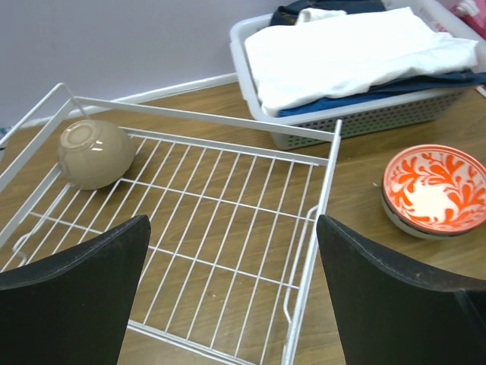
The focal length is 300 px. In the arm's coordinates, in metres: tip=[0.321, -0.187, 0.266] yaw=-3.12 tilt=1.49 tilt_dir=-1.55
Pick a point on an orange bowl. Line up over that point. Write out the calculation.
Orange bowl: at (434, 182)
Where the gripper would land: (258, 322)
Offset right in the picture ≈ 0.235 m
Offset up in the picture ≈ 0.151 m
Picture right, in the arm's axes = (cos(yaw), sin(yaw)) = (cos(-3.12), sin(-3.12)) = (-1.000, -0.022)
Picture up, in the arm's axes = (-sin(yaw), cos(yaw)) = (0.022, -1.000)
Move = offset right × picture right + offset up × picture up = 0.235 × (-1.000, -0.022) + 0.151 × (0.022, -1.000) = (-0.232, -0.156) m
New position = tip + move = (0.321, -0.187) + (-0.232, -0.156) = (0.089, -0.343) m
Length of the move = √((-0.232)² + (-0.156)²) = 0.280 m
Lined up already (within 0.02 m)? 0.280 ≥ 0.02, so no
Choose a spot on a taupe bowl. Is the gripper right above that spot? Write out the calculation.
Taupe bowl: at (96, 151)
Where the gripper would land: (258, 322)
Offset right in the picture ≈ -0.209 m
Offset up in the picture ≈ 0.202 m
Picture right, in the arm's axes = (cos(yaw), sin(yaw)) = (cos(-3.12), sin(-3.12)) = (-1.000, -0.022)
Picture up, in the arm's axes = (-sin(yaw), cos(yaw)) = (0.022, -1.000)
Move = offset right × picture right + offset up × picture up = -0.209 × (-1.000, -0.022) + 0.202 × (0.022, -1.000) = (0.213, -0.197) m
New position = tip + move = (0.321, -0.187) + (0.213, -0.197) = (0.534, -0.384) m
Length of the move = √(0.213² + (-0.197)²) = 0.290 m
Lined up (within 0.02 m)? 0.290 ≥ 0.02, so no
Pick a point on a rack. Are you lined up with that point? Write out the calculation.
Rack: at (190, 182)
Where the gripper would land: (258, 322)
Offset right in the picture ≈ -0.101 m
Offset up in the picture ≈ 0.206 m
Picture right, in the arm's axes = (cos(yaw), sin(yaw)) = (cos(-3.12), sin(-3.12)) = (-1.000, -0.022)
Picture up, in the arm's axes = (-sin(yaw), cos(yaw)) = (0.022, -1.000)
Move = offset right × picture right + offset up × picture up = -0.101 × (-1.000, -0.022) + 0.206 × (0.022, -1.000) = (0.106, -0.204) m
New position = tip + move = (0.321, -0.187) + (0.106, -0.204) = (0.427, -0.391) m
Length of the move = √(0.106² + (-0.204)²) = 0.230 m
Lined up (within 0.02 m)? 0.230 ≥ 0.02, so no
